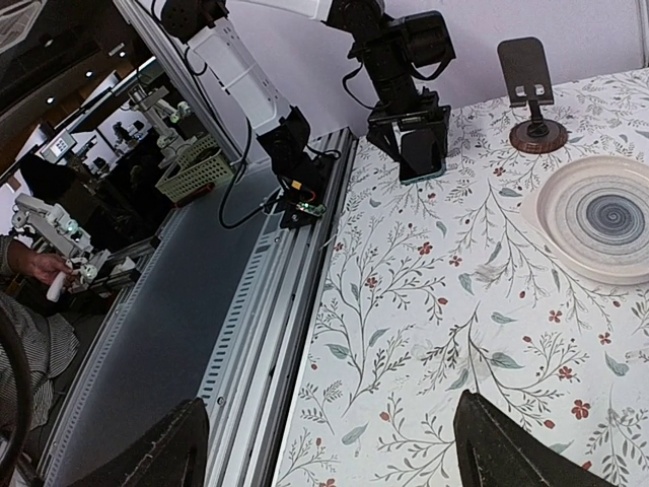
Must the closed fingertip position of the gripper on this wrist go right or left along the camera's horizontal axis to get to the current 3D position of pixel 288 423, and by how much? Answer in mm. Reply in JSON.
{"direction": "left", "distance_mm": 40}

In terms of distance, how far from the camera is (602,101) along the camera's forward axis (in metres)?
0.42

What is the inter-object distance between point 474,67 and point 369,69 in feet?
1.07

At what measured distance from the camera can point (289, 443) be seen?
308 mm

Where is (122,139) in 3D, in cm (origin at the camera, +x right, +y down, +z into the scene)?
(-230.8, -116.0, 334.6)

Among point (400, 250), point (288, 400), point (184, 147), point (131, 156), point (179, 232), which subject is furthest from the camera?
point (131, 156)

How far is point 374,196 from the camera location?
0.53m

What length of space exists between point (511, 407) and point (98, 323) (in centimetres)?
93.3

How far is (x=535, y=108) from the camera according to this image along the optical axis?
42.0cm

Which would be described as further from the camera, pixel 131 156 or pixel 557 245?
pixel 131 156

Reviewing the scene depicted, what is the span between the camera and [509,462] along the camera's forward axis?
0.207ft

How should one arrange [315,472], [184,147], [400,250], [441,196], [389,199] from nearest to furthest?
[315,472], [400,250], [441,196], [389,199], [184,147]

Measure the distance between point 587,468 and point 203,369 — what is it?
455mm

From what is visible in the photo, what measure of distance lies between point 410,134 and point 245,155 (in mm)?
428

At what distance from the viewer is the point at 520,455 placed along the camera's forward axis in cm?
5.9

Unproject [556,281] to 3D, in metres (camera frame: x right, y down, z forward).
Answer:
(0.230, 0.039, 0.291)

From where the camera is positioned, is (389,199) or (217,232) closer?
(389,199)

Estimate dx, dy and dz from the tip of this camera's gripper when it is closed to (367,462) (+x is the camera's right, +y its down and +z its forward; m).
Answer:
(0.036, 0.142, 0.169)

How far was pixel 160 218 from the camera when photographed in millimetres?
3324

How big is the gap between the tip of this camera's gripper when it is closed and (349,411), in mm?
243

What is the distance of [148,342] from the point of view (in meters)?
0.55

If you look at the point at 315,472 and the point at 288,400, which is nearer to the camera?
the point at 315,472

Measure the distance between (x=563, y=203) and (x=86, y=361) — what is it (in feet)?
3.01

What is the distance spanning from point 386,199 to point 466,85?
35.3 cm

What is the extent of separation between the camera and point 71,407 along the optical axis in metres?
0.53

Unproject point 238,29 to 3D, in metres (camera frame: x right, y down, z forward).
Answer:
(-0.188, -0.460, 0.639)

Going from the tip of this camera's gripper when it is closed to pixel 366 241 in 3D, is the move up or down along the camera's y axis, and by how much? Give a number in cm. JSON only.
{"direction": "up", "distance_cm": 5.2}
